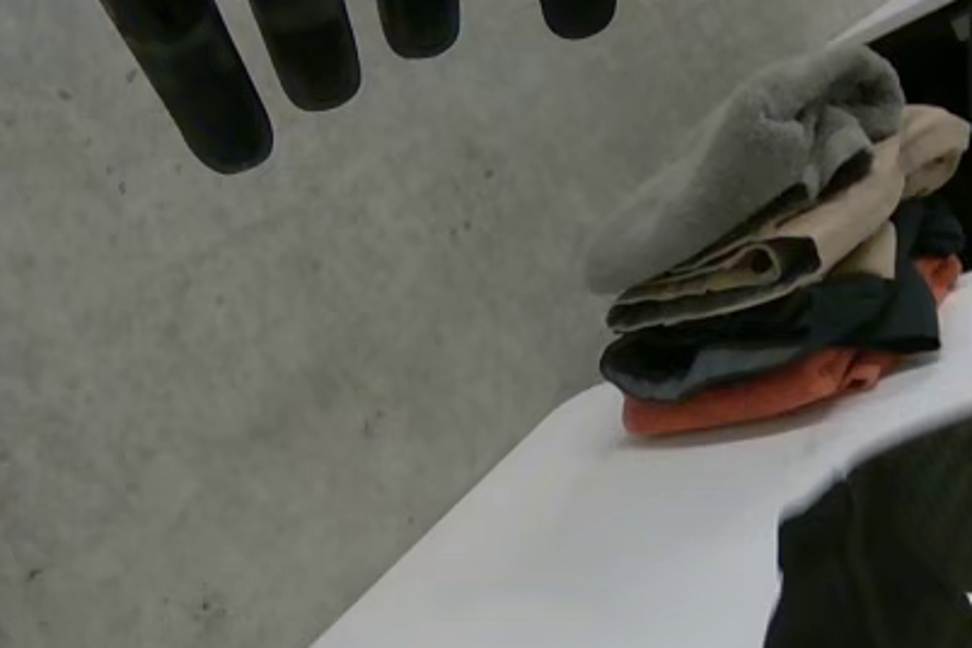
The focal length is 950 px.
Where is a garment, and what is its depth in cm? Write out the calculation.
Pixel: (813, 110)
Edges: (595, 290), (880, 58)
Span in pixels = sqrt((880 - 595)^2 + (290 - 58)^2) = 367 px
Physical span: about 24.5 cm
Depth = focal length * physical span / span in pixels = 950 * 24.5 / 367 = 63.4 cm
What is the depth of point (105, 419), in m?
0.66
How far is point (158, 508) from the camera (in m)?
0.68
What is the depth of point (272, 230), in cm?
79.7
